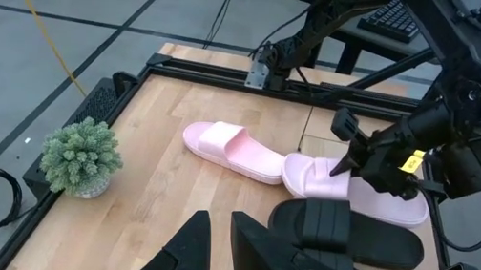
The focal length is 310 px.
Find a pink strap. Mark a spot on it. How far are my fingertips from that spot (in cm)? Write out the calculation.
Where the fingertips would meet: at (223, 227), depth ≈ 11.0 cm
Pink strap: at (223, 132), depth ≈ 67.6 cm
Forward = object depth − fingertip depth = 67.6 − 11.0 = 56.6 cm
Right of the fingertips ≈ 5.2 cm
Down from the fingertips ≈ -11.0 cm
Distance = √(forward² + right² + down²) = √(56.6² + 5.2² + (-11.0)²) = 57.9 cm
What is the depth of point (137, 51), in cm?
264.6
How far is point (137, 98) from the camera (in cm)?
83.7
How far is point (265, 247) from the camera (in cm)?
7.7
